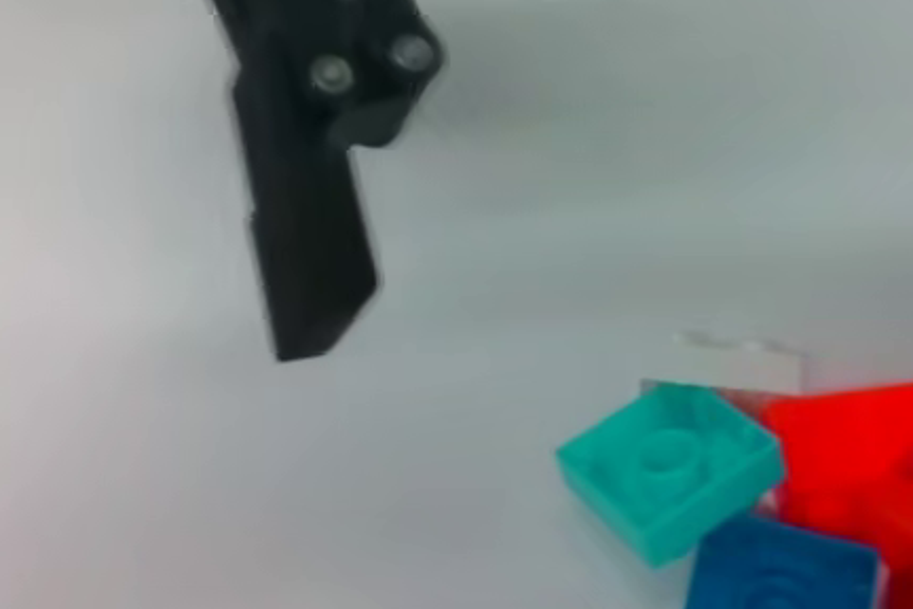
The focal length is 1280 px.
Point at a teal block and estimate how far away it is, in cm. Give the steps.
Pixel: (675, 459)
Edge pixels: (601, 516), (743, 413)
Size in the image = sqrt((743 - 601)^2 + (516 - 413)^2) = 175 px
Real size ≈ 3.4 cm
Distance = focal length * real size / size in the image = 1280 * 3.4 / 175 = 24.9 cm
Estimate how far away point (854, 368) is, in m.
0.269
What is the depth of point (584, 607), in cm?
23.9
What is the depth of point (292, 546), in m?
0.249
